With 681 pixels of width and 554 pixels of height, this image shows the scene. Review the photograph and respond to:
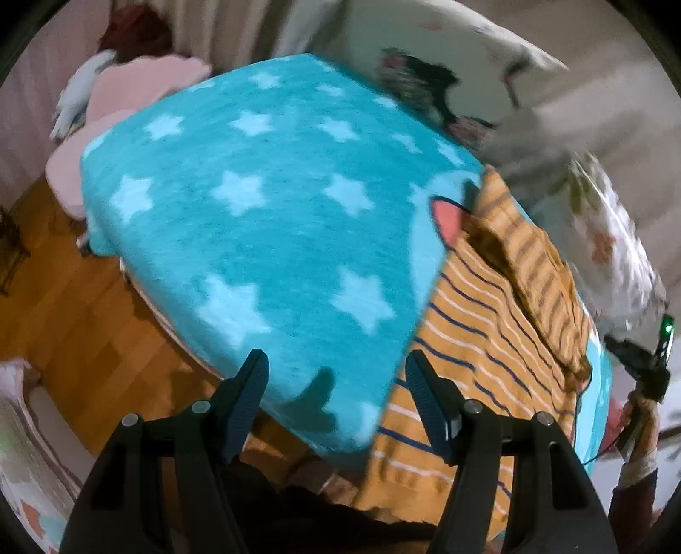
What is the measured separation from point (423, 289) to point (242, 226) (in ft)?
0.613

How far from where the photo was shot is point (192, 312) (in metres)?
0.187

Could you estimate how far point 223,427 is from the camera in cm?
6.5

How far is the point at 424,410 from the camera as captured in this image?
88 millimetres

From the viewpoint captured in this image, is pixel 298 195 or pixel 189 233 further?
pixel 298 195

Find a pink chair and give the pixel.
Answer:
(128,94)

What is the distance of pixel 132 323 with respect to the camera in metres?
0.715

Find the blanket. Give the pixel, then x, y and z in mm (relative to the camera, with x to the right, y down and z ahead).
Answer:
(264, 213), at (-68, -66, 231)

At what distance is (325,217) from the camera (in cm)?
25.2

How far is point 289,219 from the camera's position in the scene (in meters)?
0.238

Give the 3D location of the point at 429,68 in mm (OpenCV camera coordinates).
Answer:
(151, -357, 306)

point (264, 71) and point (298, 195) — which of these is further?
point (264, 71)

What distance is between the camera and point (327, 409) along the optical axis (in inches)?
7.66

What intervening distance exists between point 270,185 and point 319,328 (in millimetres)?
147

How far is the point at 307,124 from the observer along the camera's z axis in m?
0.294

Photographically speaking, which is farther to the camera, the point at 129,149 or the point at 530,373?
the point at 530,373

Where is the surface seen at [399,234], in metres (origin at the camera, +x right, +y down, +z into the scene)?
(0.067, -0.056, 0.279)

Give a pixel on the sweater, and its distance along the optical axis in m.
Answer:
(490, 324), 0.265 m

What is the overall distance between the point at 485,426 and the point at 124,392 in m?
1.007

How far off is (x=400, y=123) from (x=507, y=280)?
297 mm
